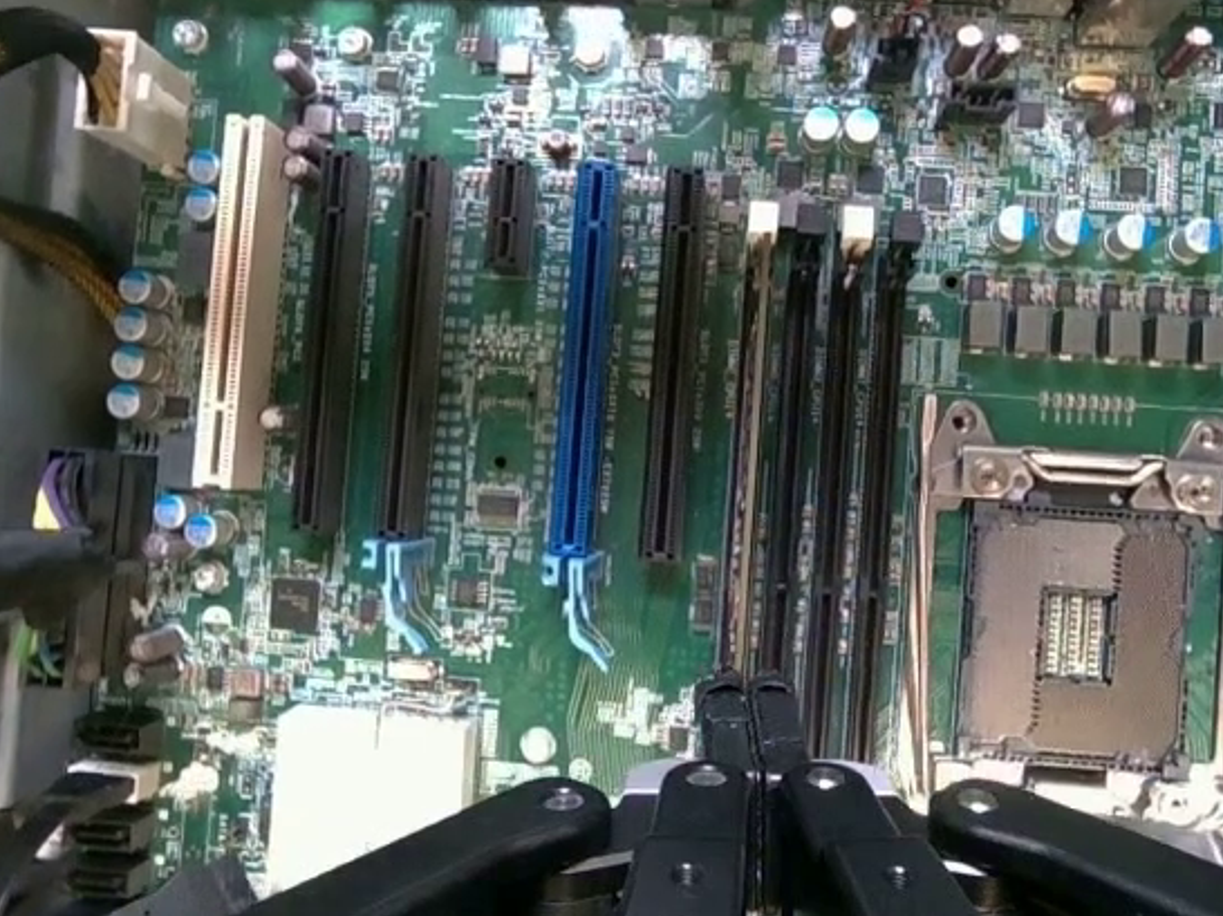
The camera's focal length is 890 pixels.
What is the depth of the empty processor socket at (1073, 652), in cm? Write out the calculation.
Physical size ≈ 5.7 cm
Opposite edges: (1067, 765), (1082, 510)
Apparent size = √((1082 − 1067)² + (765 − 510)²) = 255 px
Depth = focal length × physical size ÷ apparent size = 890 × 5.7 ÷ 255 = 19.9 cm
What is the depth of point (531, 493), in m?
0.208
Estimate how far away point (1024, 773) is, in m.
0.197
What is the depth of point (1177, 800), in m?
0.194
